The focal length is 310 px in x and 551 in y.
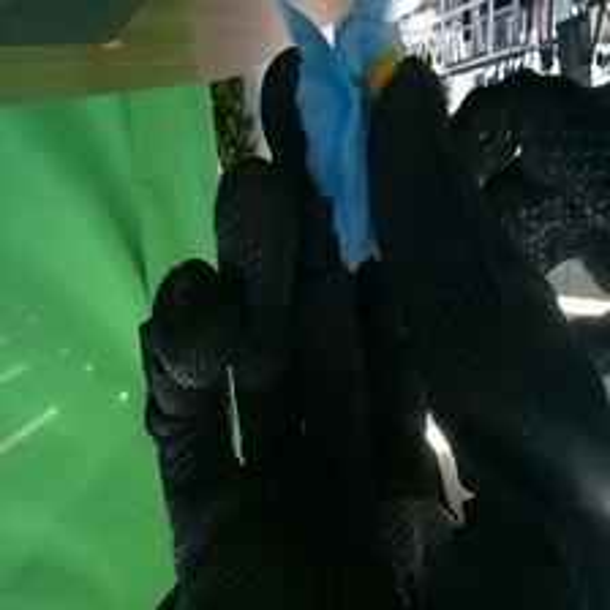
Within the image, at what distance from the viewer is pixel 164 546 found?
1269mm

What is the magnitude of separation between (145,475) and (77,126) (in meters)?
0.748

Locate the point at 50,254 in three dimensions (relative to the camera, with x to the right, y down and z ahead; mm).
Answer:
(-809, -85, 958)

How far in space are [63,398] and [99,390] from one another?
0.333 feet

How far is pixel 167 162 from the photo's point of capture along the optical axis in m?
1.257

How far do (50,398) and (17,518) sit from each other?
8.13 inches

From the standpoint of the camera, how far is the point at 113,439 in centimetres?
111.1

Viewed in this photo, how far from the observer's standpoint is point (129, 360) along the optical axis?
1.154 meters

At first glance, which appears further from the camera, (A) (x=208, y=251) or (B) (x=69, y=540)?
(A) (x=208, y=251)

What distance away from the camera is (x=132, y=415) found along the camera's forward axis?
1165 millimetres

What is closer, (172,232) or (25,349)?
(25,349)

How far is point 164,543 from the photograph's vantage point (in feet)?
4.165

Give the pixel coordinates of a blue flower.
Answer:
(341,137)

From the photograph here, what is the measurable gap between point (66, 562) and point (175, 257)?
701 mm

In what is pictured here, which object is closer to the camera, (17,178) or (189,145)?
(17,178)

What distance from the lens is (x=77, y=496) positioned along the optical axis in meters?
1.032

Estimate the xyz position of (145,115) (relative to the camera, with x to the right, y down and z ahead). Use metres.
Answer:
(-0.626, -0.406, 1.179)

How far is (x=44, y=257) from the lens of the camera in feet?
3.109
